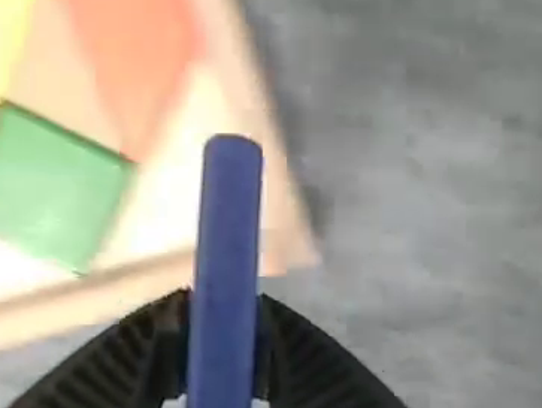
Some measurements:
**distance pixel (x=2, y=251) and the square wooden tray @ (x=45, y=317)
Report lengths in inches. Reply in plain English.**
The distance separating pixel (x=2, y=251) and the square wooden tray @ (x=45, y=317) is roughly 0.8 inches.

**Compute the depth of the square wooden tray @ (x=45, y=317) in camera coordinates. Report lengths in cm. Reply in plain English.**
The camera sees the square wooden tray @ (x=45, y=317) at a depth of 18.1 centimetres.

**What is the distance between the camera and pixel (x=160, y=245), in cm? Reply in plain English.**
Looking through the camera, pixel (x=160, y=245) is about 17.8 centimetres away.

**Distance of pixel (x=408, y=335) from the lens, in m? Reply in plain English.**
The estimated depth of pixel (x=408, y=335) from the camera is 0.191 metres.

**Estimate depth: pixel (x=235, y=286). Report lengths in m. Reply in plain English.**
The camera is separated from pixel (x=235, y=286) by 0.112 metres.

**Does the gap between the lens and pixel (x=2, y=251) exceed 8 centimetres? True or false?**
True.

